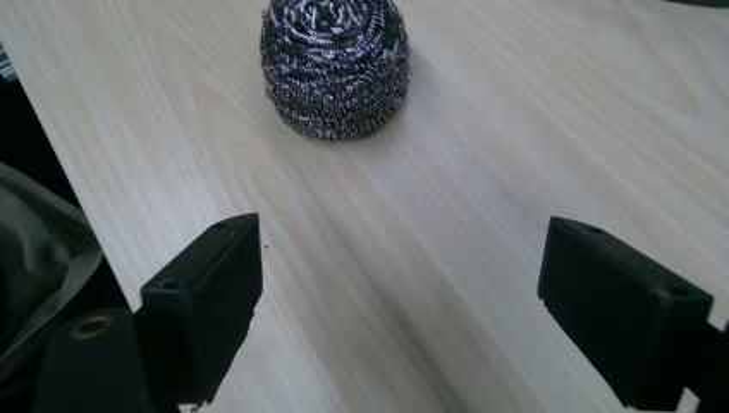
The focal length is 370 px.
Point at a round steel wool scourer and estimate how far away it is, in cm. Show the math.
Location: (336, 49)
Edges: (263, 70), (408, 70)
Span in the image = 408 - 263 = 145 px
Actual span ≈ 5.5 cm
Depth = focal length * actual span / span in the image = 370 * 5.5 / 145 = 14.0 cm
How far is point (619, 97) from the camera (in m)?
0.16
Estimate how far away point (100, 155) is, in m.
0.17
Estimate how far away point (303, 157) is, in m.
0.16
